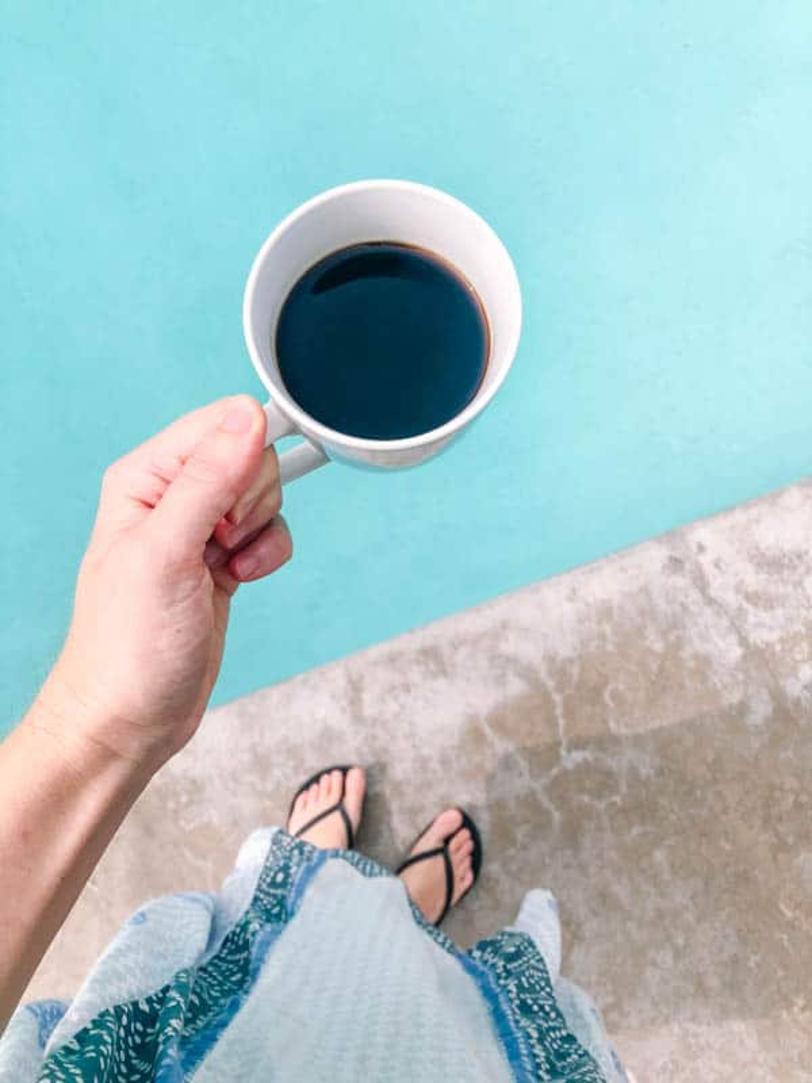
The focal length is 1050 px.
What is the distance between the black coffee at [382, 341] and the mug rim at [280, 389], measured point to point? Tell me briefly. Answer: Roughly 5.9 cm in a straight line.
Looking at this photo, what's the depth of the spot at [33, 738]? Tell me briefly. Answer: I'd say 39.2 cm.
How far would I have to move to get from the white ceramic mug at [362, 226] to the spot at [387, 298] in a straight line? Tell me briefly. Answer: Roughly 3.1 cm in a straight line.
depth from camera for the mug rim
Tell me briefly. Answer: Approximately 32.6 cm.
